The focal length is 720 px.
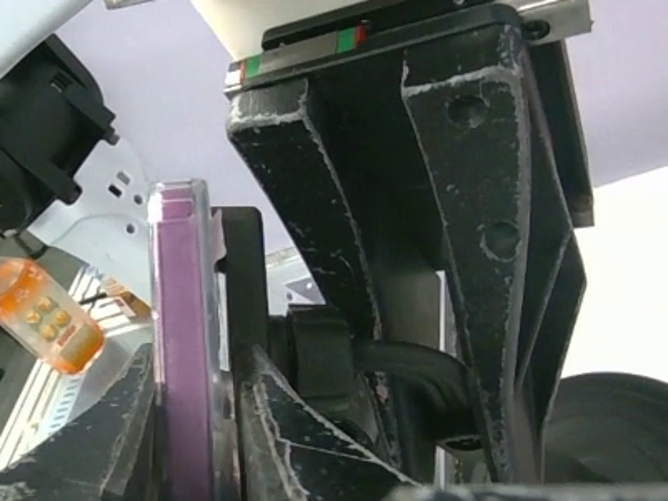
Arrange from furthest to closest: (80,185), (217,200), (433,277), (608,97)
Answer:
(217,200), (608,97), (80,185), (433,277)

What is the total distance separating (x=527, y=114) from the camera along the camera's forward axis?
151 mm

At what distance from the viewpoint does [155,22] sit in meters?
0.664

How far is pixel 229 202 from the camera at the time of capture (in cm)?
80.5

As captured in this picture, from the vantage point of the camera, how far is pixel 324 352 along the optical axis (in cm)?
17.4

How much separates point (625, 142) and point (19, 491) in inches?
28.27

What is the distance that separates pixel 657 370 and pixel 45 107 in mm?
432

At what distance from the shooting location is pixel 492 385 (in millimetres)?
176

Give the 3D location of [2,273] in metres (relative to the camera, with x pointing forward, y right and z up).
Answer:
(0.800, -0.392, -0.027)

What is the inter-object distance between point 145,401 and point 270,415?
1.9 cm

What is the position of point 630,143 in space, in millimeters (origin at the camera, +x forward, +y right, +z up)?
(714, 264, 96)

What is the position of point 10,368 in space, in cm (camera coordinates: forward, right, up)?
(257.1, -123.1, -45.1)

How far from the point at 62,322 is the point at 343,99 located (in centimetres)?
75.2

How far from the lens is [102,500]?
0.219 ft

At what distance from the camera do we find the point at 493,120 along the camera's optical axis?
151mm

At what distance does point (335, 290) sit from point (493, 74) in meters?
0.065

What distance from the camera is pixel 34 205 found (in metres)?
0.358

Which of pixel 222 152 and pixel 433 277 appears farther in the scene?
pixel 222 152

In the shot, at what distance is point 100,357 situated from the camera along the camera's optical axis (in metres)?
0.875

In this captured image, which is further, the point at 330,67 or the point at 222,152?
the point at 222,152

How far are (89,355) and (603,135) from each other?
2.013ft

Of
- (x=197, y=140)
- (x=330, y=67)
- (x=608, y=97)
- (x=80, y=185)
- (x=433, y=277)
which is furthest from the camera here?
(x=197, y=140)
